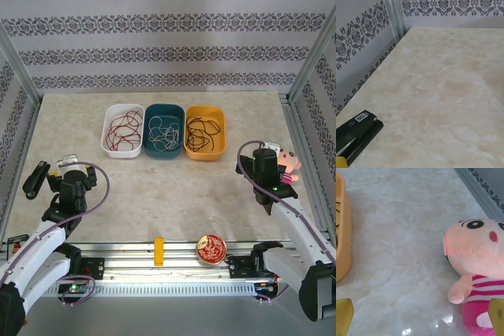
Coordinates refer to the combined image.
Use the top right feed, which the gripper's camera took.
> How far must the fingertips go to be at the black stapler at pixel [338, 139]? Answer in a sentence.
From the fingertips, the distance to the black stapler at pixel [338, 139] comes to 19.9cm.
